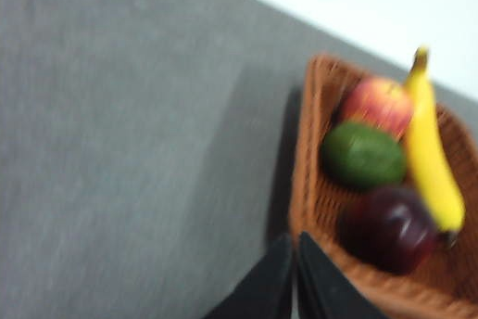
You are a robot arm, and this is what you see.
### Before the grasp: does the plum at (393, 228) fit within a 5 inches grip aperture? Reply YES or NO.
YES

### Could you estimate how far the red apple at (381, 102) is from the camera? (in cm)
Around 39.5 centimetres

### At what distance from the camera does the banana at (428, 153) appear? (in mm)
Around 403 millimetres

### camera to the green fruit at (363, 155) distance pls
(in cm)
Around 34.6 centimetres

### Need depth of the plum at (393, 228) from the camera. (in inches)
Around 11.0 inches

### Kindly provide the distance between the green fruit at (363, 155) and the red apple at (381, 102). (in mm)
Around 73 millimetres

